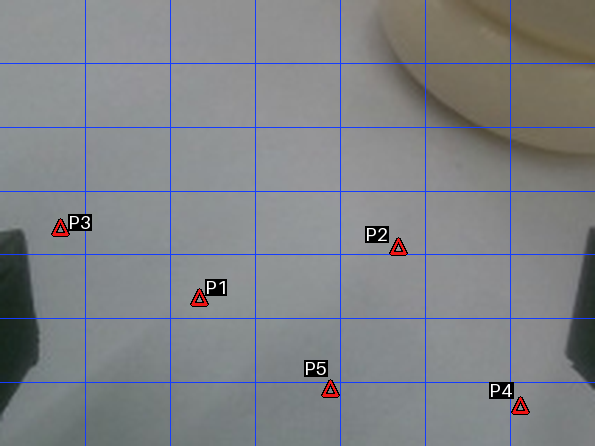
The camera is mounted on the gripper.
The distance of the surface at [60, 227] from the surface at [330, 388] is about 7.2 centimeters.
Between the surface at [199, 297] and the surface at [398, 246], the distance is 5.1 centimeters.
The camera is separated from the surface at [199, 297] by 13.6 centimeters.
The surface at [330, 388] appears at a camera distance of 12.9 centimeters.
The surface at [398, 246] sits 15.3 centimeters from the camera.
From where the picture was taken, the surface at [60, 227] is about 13.9 centimeters away.
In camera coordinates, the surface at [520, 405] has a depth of 13.5 centimeters.
